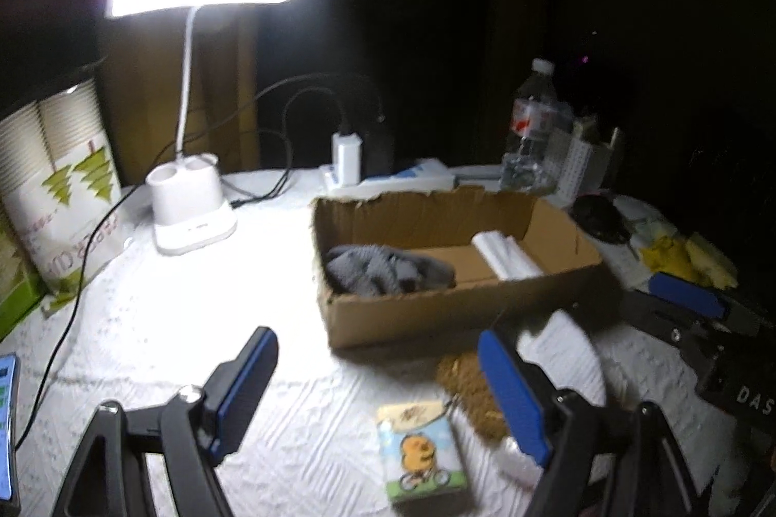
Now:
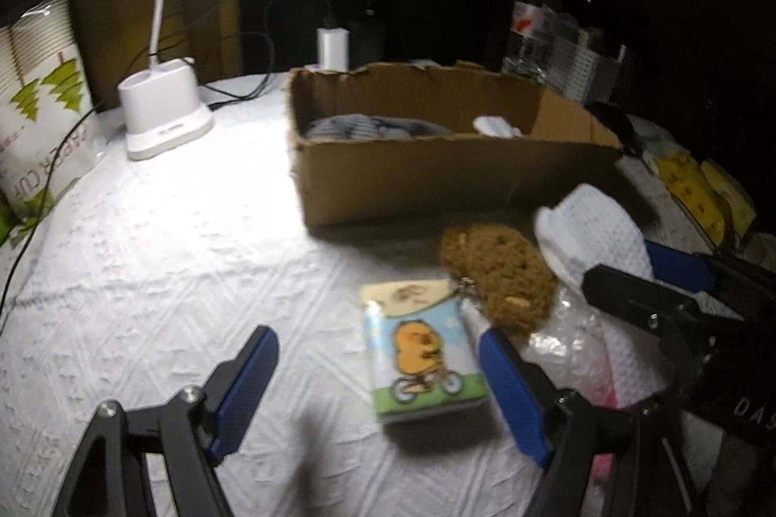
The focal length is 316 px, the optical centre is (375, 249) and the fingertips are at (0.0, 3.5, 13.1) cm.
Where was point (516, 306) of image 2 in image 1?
[493, 419]
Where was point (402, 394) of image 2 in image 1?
[407, 485]
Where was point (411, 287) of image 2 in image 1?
[415, 408]
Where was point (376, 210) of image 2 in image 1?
[388, 337]
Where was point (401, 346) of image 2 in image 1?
[407, 452]
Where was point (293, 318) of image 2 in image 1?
[323, 424]
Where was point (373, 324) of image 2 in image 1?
[386, 436]
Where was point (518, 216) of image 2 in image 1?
[505, 330]
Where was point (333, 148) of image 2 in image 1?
[355, 305]
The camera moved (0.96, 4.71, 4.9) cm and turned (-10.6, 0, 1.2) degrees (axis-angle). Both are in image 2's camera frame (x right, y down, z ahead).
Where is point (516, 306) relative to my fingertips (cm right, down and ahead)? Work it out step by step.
Same point in image 1: (493, 419)
Lens distortion: too large to triangulate
Depth by eye ≈ 14.3 cm
Right of the camera ≈ 6.9 cm
Down from the camera ≈ 2.8 cm
Offset = (right, down, depth) - fingertips = (6.9, 2.8, 14.3) - (0.0, 3.5, 13.1) = (6.9, -0.7, 1.2) cm
Would closing now pinch that exact spot? no
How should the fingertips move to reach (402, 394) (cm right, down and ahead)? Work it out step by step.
Same point in image 1: (407, 485)
Lens distortion: too large to triangulate
Depth by eye ≈ 11.2 cm
Right of the camera ≈ 1.0 cm
Down from the camera ≈ 5.6 cm
Offset = (right, down, depth) - fingertips = (1.0, 5.6, 11.2) - (0.0, 3.5, 13.1) = (1.0, 2.1, -1.9) cm
Would closing now pinch that exact spot? maybe
